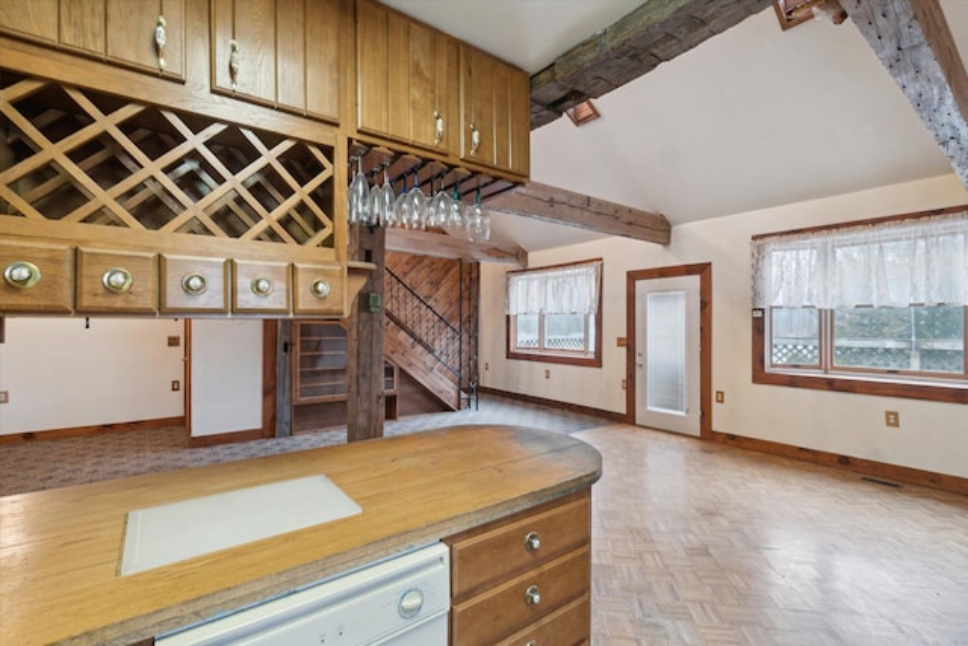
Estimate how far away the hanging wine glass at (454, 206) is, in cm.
178.4
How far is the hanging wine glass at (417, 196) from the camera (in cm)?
169.1
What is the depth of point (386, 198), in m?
1.648
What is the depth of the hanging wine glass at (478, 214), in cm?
186.5
